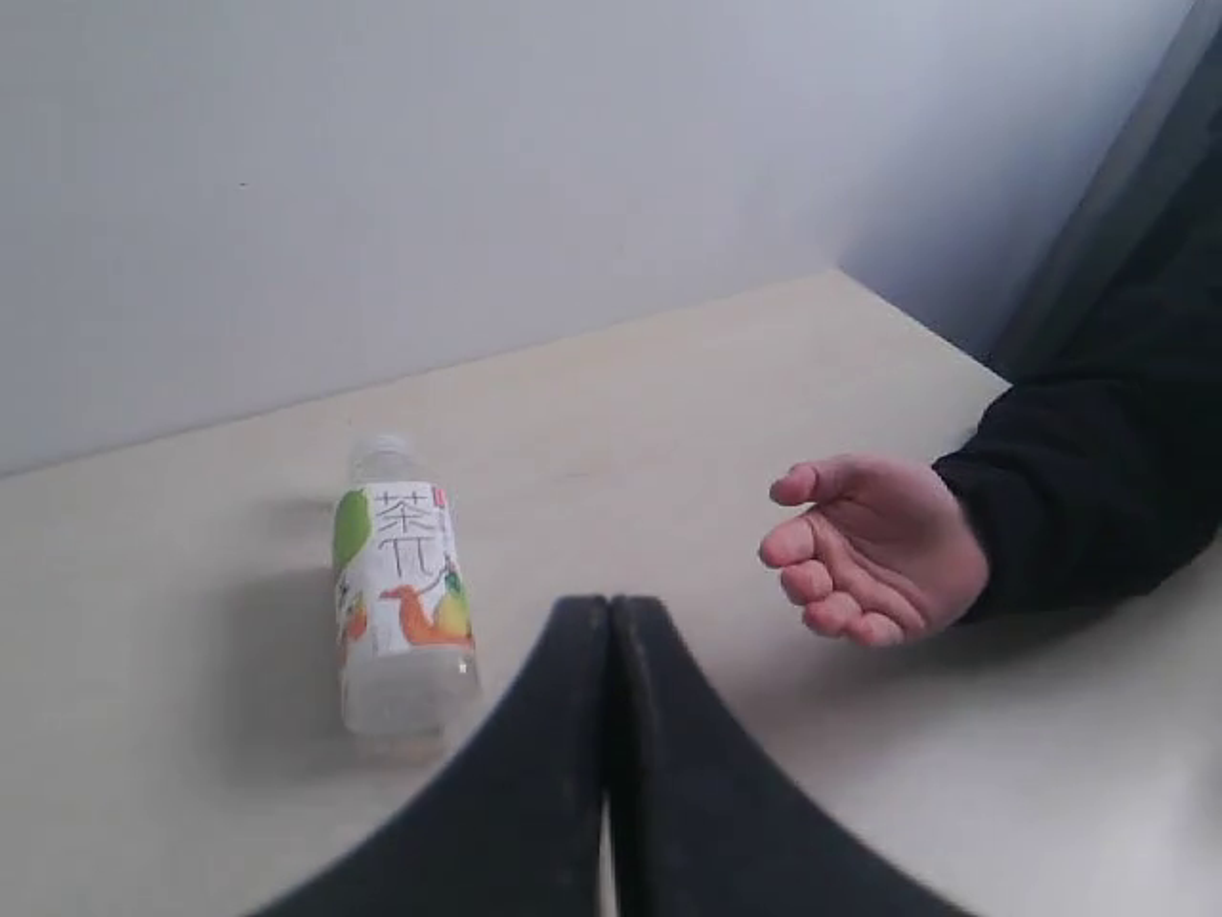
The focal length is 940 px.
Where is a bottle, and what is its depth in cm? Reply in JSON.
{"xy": [409, 677], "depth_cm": 41.9}
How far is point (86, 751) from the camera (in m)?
0.421
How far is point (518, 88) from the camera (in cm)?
56.7
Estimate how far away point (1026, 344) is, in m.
1.373
